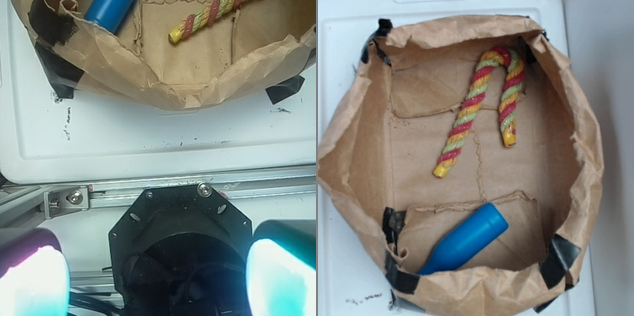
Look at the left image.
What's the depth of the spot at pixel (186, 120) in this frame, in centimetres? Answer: approx. 25.8 cm
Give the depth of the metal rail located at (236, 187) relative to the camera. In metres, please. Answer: approx. 0.264 m
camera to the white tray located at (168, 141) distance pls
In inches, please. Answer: approx. 10.2 in
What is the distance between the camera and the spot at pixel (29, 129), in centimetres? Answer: approx. 25.5 cm
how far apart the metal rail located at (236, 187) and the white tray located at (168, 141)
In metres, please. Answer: approx. 0.086 m
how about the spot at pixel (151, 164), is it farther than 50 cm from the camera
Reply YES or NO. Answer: NO
